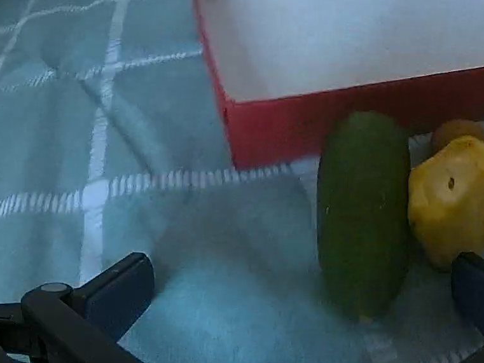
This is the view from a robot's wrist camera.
Taking x to grow rightward, would the offset dx = x_object - x_centre for the red box at [427, 28] be positive or negative?
positive
Is the claim 'the green cucumber at [363, 238] is not on the right side of the photo' correct?
no
